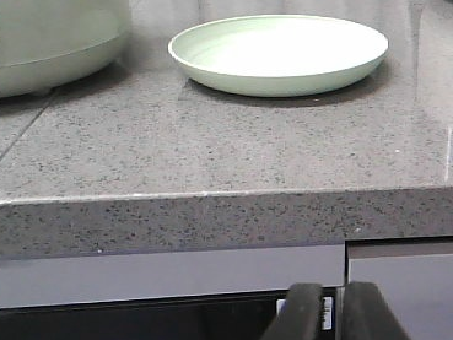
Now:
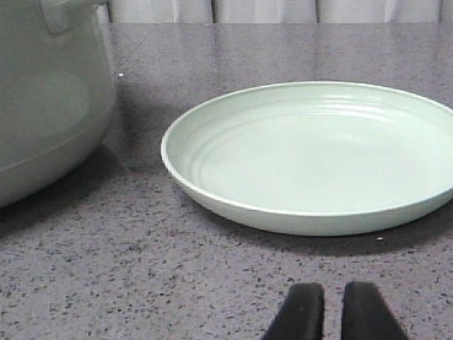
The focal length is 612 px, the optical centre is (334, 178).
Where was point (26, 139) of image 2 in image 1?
[82, 34]
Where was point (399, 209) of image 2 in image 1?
[326, 74]
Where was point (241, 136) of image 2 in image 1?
[223, 50]
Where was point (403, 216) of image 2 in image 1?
[330, 81]
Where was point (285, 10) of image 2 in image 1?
out of view
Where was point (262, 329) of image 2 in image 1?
[239, 136]
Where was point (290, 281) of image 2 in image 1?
[257, 118]
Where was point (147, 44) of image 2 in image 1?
[145, 2]
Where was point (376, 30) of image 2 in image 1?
out of view
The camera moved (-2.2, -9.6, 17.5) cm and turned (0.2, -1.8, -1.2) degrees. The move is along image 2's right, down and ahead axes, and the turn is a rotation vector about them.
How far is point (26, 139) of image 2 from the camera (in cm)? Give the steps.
Same point in image 1: (82, 34)
Lens distortion: small
With the camera's turn undone = (82, 34) rotated by (-0.2, 1.8, 1.2) degrees = (107, 33)
Disparity in y = 33 − 139 = -106 px
Pixels from centre = 33 − 178 = -145 px
Depth = (focal length × move down − pixels from centre × move ahead) ÷ disparity = (612 × (-9.6) − (-145) × 17.5) ÷ (-106) = (-5875.2 − (-2537.5)) ÷ (-106) = -3337.7 ÷ (-106) = 31.5 cm
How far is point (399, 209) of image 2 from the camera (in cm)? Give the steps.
Same point in image 1: (326, 74)
Lens distortion: small
With the camera's turn undone = (326, 74) rotated by (-0.2, 1.8, 1.2) degrees = (347, 76)
Disparity in y = 76 − 209 = -133 px
Pixels from centre = 76 − 178 = -102 px
Depth = (focal length × move down − pixels from centre × move ahead) ÷ disparity = (612 × (-9.6) − (-102) × 17.5) ÷ (-133) = (-5875.2 − (-1785)) ÷ (-133) = -4090.2 ÷ (-133) = 30.8 cm
